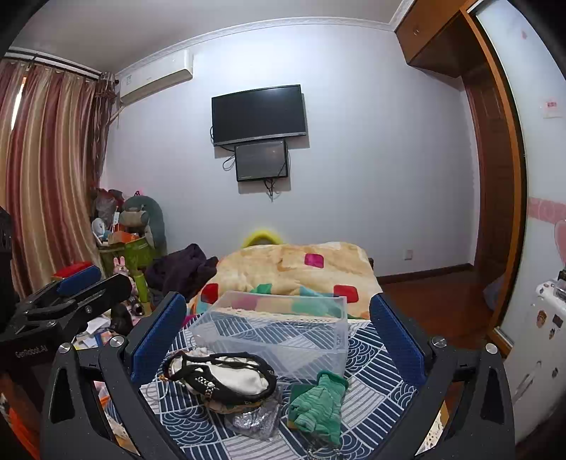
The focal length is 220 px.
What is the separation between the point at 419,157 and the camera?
4.875ft

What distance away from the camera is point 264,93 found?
1.439m

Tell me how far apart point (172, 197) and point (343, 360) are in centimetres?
188.5

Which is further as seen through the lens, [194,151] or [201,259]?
[194,151]

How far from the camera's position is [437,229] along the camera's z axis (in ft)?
5.272

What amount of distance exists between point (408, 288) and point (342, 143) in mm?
1327

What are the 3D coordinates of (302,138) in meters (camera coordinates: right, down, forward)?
(0.200, -0.749, 1.563)

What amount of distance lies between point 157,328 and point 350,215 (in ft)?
5.648

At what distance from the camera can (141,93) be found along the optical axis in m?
1.534

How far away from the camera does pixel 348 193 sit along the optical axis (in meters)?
1.628

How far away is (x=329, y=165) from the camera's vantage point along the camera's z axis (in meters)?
1.592

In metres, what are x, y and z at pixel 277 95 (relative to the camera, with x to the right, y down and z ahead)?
(0.004, -1.075, 1.435)

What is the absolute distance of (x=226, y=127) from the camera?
1530 mm

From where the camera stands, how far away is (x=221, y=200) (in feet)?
5.688

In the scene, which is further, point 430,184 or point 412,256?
point 412,256

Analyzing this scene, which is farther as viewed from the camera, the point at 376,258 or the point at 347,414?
the point at 376,258

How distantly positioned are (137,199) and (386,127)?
226.1cm

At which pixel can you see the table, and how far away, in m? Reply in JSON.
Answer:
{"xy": [368, 357], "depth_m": 0.311}
